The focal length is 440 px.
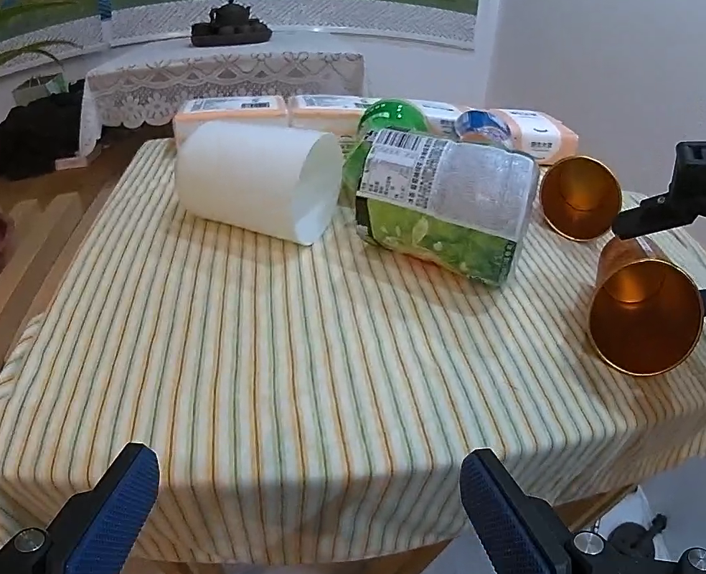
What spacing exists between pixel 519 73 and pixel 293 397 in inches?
68.53

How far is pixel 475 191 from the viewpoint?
0.23 metres

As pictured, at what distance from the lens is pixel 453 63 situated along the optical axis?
5.578 feet

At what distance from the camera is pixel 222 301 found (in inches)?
9.41

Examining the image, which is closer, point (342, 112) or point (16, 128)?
point (342, 112)

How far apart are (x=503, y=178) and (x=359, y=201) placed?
0.08 metres

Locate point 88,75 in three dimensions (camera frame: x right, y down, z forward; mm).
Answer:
(-640, -551, 870)

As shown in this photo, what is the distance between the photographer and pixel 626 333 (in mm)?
235

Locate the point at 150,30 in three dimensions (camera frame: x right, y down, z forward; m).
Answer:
(-0.753, -1.028, 1.382)

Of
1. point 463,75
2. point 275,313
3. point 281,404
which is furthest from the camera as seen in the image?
point 463,75

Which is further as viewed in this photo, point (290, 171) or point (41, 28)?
point (41, 28)

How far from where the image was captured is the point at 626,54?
94.7 centimetres

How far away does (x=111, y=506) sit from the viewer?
0.07 metres

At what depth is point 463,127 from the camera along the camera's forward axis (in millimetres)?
384

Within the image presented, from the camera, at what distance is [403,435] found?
181 mm

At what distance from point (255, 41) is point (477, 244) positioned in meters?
1.17

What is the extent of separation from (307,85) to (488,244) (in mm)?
938
